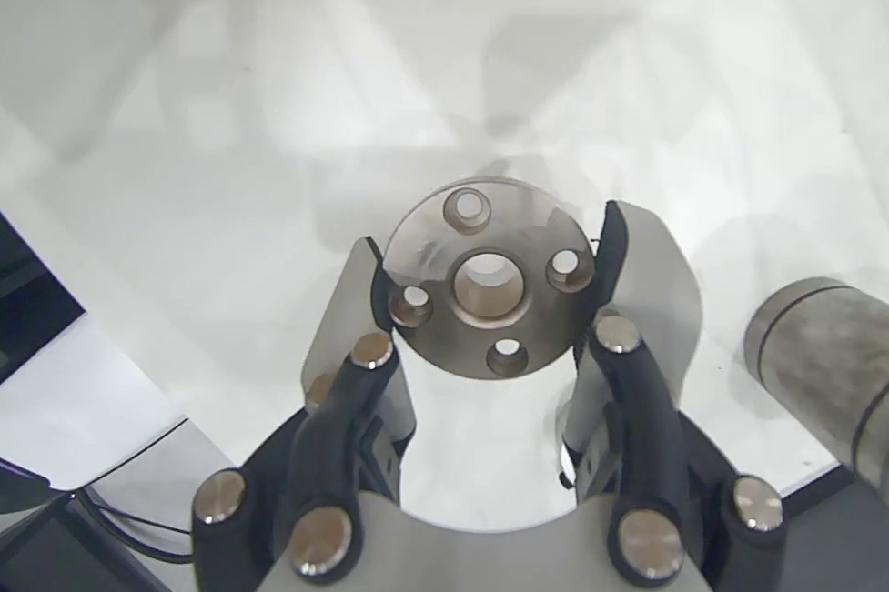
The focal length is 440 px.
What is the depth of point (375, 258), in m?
0.11
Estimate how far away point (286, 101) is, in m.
0.15
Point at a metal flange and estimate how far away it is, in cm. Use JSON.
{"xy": [489, 301], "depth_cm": 11.1}
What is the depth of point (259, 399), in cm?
17.6
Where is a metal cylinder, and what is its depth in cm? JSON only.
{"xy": [883, 388], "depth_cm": 11.2}
